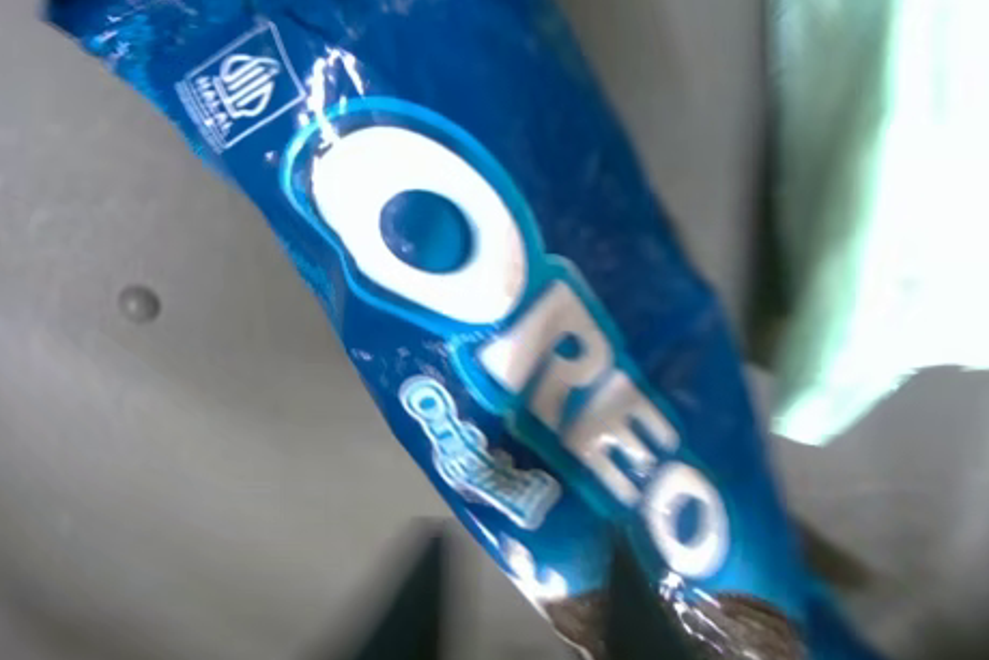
Query: need to line up on the packet at (347, 48), how much each way
Answer in centimeters.
Result: left 1.6 centimetres / up 6.5 centimetres
Query: The pale green toilet tissue pack at (987, 37) — how much sideways and how much up or down to line up in centimeters?
Result: right 5.7 centimetres / up 6.5 centimetres
Query: How far ahead of your fingertips is the packet at (347, 48), counting only the way the gripper faces in centimeters?
Result: 0.6 centimetres
